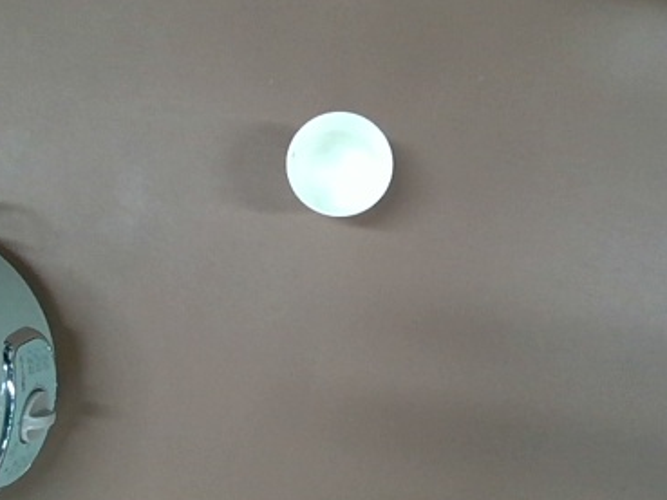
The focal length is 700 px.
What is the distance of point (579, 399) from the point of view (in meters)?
0.602

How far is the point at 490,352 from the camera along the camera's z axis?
0.601 meters

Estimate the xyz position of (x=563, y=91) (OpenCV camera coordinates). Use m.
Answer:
(0.194, -0.134, 0.609)

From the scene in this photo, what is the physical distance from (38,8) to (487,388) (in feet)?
1.648

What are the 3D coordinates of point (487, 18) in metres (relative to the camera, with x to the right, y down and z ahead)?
(0.129, -0.196, 0.609)

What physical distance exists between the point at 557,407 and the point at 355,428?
174mm

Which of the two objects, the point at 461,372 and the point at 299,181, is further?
the point at 461,372

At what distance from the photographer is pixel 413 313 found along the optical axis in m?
0.599

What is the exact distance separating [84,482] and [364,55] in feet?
1.438

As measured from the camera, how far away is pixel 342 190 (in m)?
0.543

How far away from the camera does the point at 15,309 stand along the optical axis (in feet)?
1.707

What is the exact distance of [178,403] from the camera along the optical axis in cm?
58.9

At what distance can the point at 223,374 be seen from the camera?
59.1 centimetres

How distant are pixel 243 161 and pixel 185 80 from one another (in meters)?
0.085

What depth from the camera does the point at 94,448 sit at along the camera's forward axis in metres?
0.585

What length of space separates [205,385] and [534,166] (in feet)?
1.103

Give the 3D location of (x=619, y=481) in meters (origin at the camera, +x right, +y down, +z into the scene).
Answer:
(0.244, 0.199, 0.602)

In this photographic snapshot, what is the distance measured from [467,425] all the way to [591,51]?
335mm

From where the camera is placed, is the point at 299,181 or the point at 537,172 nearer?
the point at 299,181

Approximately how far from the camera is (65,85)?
592mm
